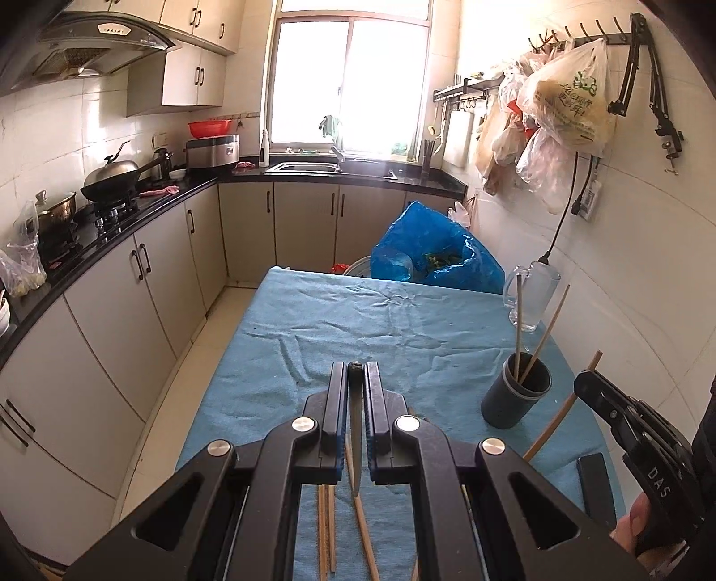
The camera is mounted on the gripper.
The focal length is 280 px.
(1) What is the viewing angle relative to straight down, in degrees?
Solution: 56 degrees
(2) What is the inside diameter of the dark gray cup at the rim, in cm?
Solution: 7.1 cm
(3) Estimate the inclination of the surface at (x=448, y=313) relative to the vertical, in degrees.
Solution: 90 degrees
